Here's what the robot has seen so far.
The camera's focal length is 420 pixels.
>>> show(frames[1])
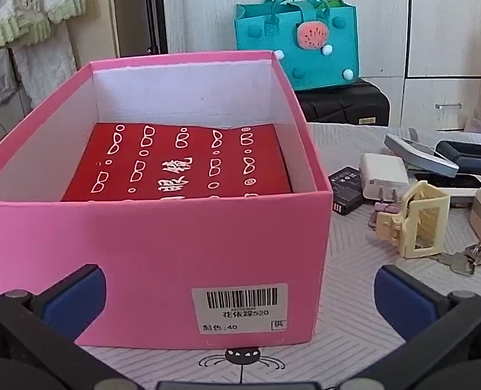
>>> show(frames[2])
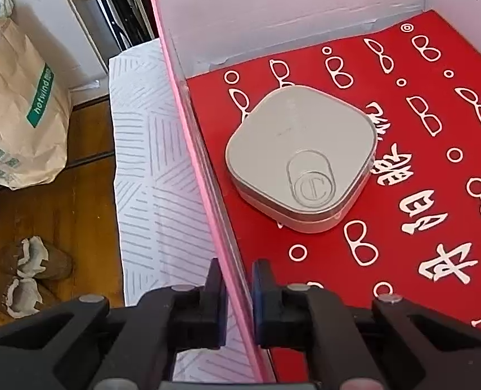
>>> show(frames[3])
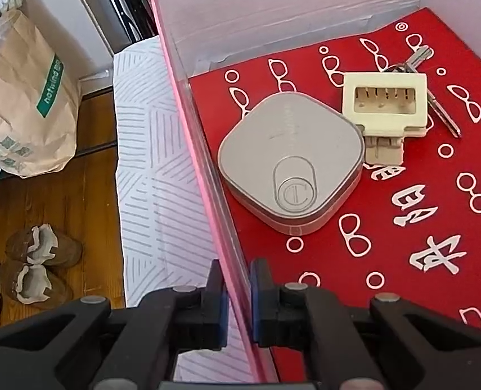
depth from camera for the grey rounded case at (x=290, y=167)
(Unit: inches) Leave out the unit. 9.3
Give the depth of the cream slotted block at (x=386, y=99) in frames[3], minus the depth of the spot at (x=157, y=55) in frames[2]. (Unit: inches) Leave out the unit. -3.9
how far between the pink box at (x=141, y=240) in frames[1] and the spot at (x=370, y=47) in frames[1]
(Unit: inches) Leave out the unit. 45.2
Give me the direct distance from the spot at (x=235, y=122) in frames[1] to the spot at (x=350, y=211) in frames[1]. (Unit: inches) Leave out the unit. 6.4
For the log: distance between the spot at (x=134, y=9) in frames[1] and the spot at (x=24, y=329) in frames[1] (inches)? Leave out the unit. 55.3
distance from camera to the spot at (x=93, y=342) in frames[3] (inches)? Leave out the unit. 3.1
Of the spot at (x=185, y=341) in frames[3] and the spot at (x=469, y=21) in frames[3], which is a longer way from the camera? spot at (x=469, y=21) in frames[3]
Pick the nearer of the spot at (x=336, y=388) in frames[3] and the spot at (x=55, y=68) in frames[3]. spot at (x=336, y=388) in frames[3]
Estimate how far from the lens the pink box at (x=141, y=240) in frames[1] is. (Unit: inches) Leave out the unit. 7.7
